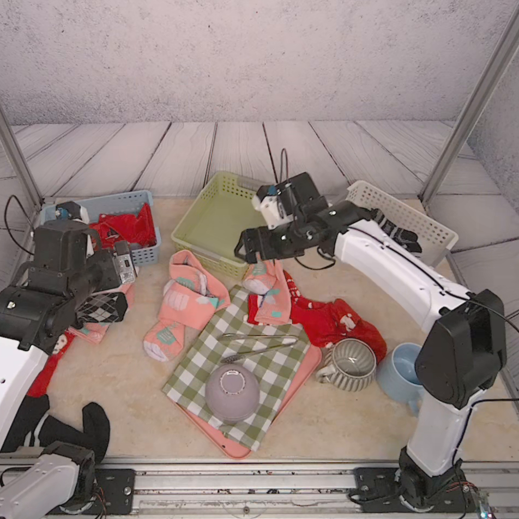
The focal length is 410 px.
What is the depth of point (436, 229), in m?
1.070
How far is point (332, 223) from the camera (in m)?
0.617
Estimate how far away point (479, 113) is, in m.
1.028
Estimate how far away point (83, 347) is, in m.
0.937
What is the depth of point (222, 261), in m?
1.004
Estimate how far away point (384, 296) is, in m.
1.017
